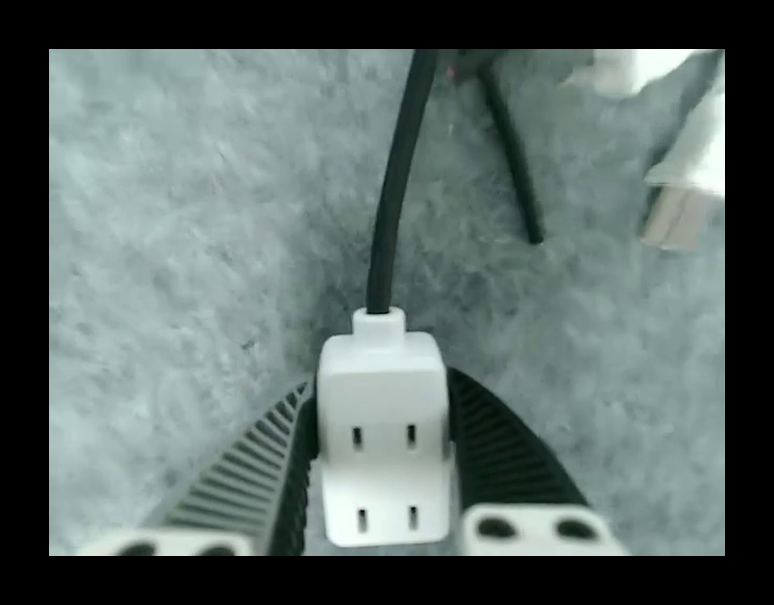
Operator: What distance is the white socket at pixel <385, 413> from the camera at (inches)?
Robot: 3.8 inches.
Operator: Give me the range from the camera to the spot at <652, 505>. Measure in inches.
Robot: 5.4 inches.
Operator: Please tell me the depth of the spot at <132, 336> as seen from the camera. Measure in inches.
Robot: 4.6 inches.
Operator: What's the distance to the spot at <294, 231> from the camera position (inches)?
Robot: 4.5 inches.
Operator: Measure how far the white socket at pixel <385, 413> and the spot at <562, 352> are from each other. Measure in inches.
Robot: 2.1 inches.
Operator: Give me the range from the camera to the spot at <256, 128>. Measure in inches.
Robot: 4.2 inches.
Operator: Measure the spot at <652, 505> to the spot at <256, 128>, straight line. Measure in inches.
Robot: 5.7 inches.
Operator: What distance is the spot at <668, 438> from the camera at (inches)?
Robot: 5.1 inches.
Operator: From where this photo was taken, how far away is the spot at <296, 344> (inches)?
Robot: 4.7 inches.
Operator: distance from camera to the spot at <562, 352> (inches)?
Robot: 4.9 inches.
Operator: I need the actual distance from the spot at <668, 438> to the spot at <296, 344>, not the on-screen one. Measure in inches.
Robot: 4.0 inches.
